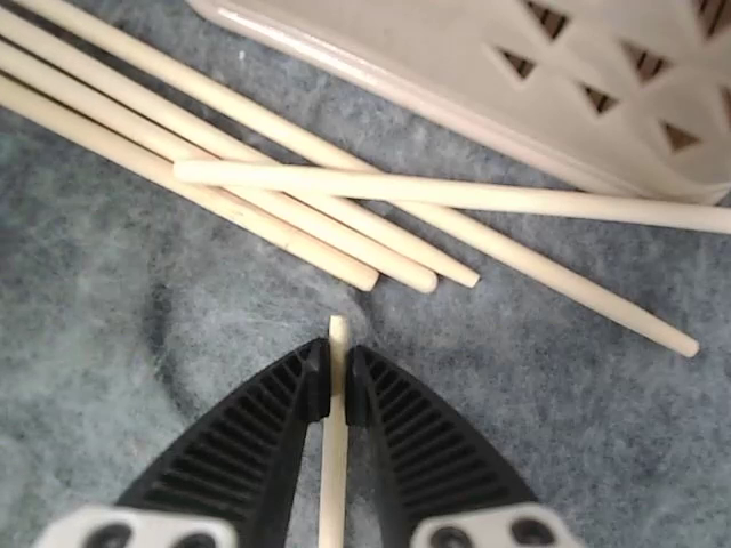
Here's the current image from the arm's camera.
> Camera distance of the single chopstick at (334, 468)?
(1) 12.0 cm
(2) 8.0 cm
(1)
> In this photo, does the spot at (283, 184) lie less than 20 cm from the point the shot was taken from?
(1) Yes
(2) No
(1)
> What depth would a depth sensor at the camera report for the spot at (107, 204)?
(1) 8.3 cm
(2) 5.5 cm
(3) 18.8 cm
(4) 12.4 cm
(4)
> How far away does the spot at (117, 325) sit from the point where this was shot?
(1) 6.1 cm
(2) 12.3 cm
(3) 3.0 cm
(2)
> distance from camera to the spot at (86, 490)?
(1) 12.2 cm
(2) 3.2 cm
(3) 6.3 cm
(1)
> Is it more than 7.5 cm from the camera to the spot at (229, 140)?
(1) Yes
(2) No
(1)
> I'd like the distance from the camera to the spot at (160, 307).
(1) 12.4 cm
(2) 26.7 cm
(1)
